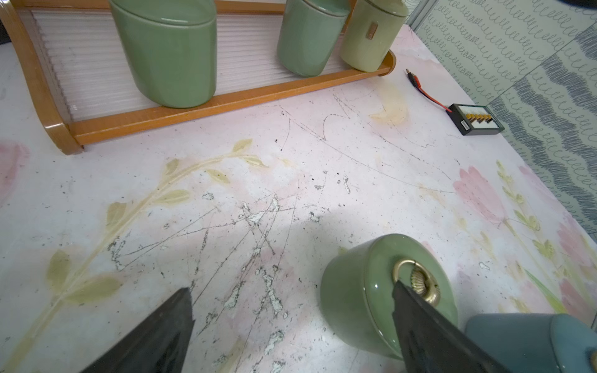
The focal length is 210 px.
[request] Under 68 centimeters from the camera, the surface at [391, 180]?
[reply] Yes
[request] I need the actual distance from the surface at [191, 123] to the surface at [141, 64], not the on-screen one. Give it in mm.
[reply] 69
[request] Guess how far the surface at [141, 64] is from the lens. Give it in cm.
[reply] 16.9
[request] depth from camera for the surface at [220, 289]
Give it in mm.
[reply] 171
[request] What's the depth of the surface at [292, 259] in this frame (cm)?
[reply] 20.2
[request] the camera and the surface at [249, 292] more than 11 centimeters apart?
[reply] Yes
